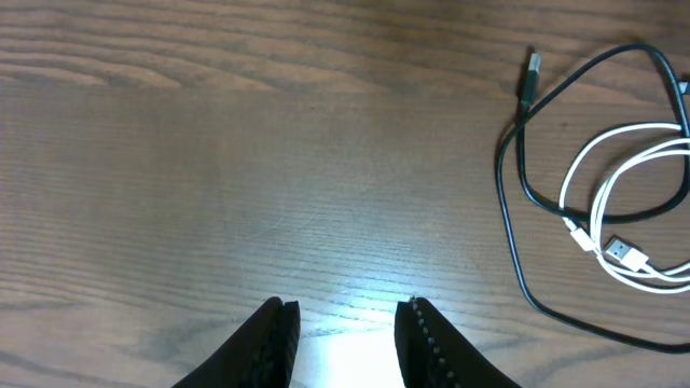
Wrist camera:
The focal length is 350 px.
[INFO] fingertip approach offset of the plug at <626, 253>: 14 cm.
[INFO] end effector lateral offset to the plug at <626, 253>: Right 21 cm.
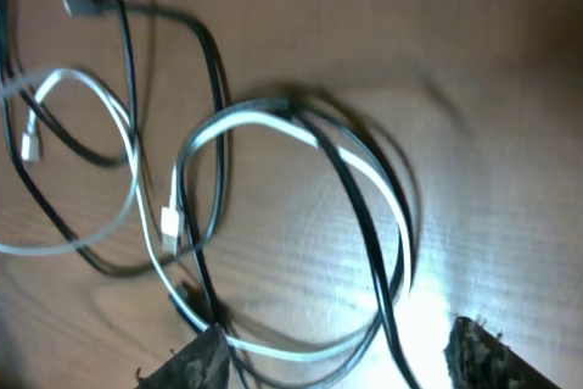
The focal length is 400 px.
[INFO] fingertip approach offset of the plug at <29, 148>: 22 cm.
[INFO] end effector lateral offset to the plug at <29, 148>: Left 23 cm.
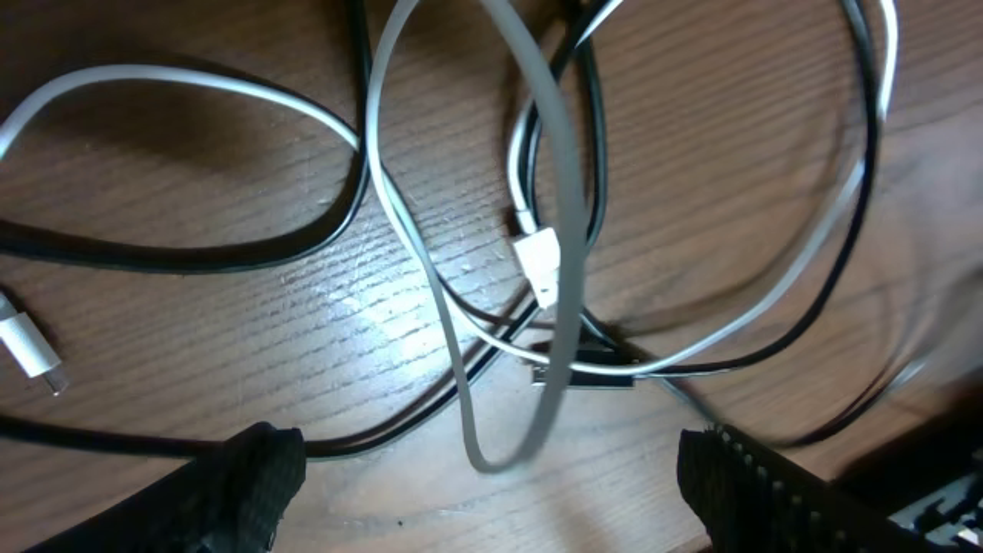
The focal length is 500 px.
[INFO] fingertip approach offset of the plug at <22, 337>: 4 cm.
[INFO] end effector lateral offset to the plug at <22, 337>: Left 13 cm.
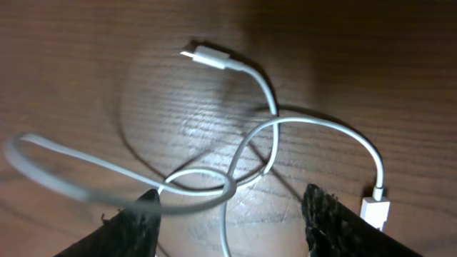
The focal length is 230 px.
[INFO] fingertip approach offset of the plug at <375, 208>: 3 cm.
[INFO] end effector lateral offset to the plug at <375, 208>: Right 9 cm.
